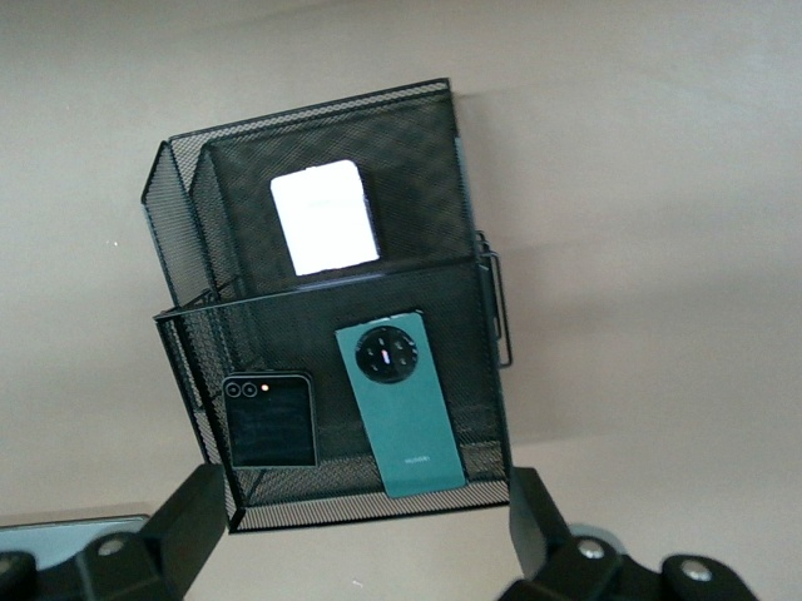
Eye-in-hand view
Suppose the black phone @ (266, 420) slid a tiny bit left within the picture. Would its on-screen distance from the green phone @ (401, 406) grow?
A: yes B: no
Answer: A
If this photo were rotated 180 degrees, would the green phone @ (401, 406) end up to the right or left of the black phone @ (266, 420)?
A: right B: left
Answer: B
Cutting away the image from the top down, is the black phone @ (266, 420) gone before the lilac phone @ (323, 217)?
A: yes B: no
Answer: B
